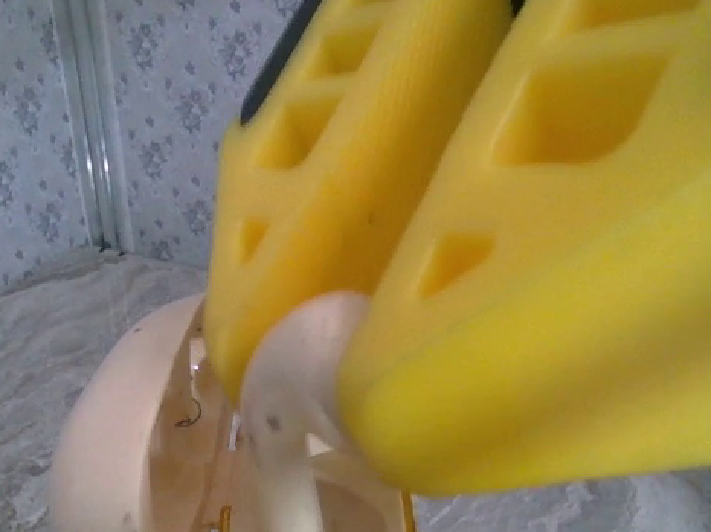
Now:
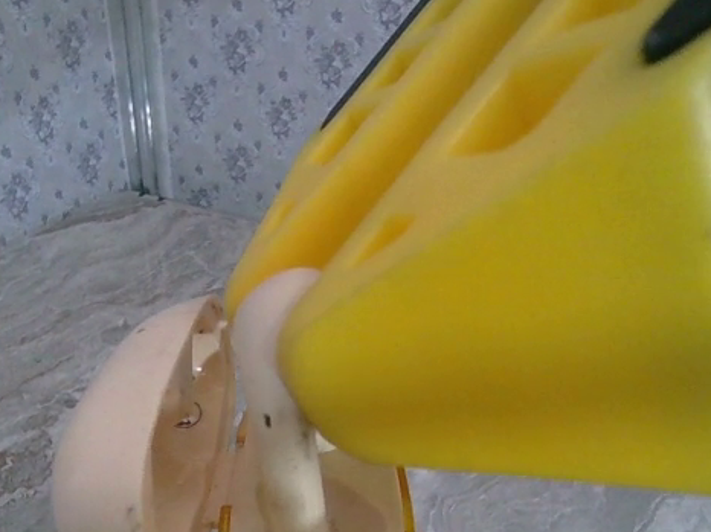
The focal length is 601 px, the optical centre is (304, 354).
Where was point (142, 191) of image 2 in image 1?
[103, 246]
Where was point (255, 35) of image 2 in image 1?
[209, 96]
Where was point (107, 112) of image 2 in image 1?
[66, 171]
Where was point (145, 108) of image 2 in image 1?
[104, 166]
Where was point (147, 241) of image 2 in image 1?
[108, 299]
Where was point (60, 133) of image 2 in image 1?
[19, 195]
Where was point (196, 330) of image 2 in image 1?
moved
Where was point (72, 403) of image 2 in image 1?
[36, 469]
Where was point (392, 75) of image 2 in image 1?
moved
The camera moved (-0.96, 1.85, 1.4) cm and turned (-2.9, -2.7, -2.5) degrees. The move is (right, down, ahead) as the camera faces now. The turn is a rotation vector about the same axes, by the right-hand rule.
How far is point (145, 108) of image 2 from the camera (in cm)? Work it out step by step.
Match in image 1: (104, 166)
Lens distortion: small
Without the rotation = (104, 166) rotated by (2.9, 2.7, 2.5) degrees = (141, 127)
Shift in y = 127 − 108 = 19 px
Pixels from centre = 127 − 354 = -227 px
Depth = (focal length × move down − pixels from centre × move ahead) ÷ shift = (601 × 1.85 − (-227) × 1.4) ÷ 19 = (1111.85 − (-317.8)) ÷ 19 = 1429.65 ÷ 19 = 75.2 cm
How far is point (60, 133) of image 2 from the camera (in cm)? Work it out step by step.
Match in image 1: (19, 195)
Lens distortion: small
Without the rotation = (19, 195) rotated by (2.9, 2.7, 2.5) degrees = (57, 154)
Shift in y = 154 − 133 = 21 px
Pixels from centre = 154 − 354 = -200 px
Depth = (focal length × move down − pixels from centre × move ahead) ÷ shift = (601 × 1.85 − (-200) × 1.4) ÷ 21 = (1111.85 − (-280)) ÷ 21 = 1391.85 ÷ 21 = 66.3 cm
